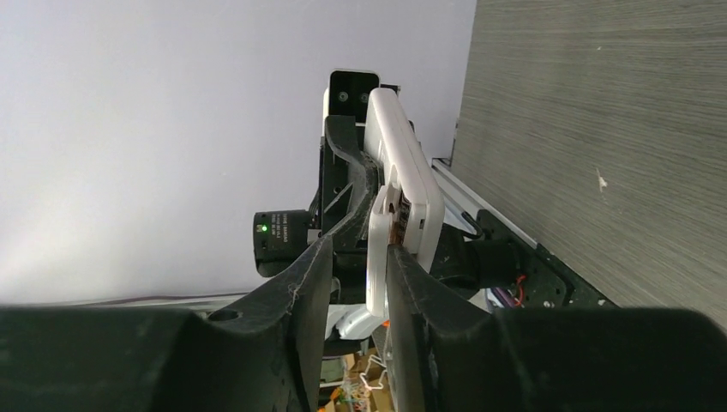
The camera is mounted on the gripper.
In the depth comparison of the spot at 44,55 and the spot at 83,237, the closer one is the spot at 44,55.
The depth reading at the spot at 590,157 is 365 millimeters.
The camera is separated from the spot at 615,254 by 340 millimeters.
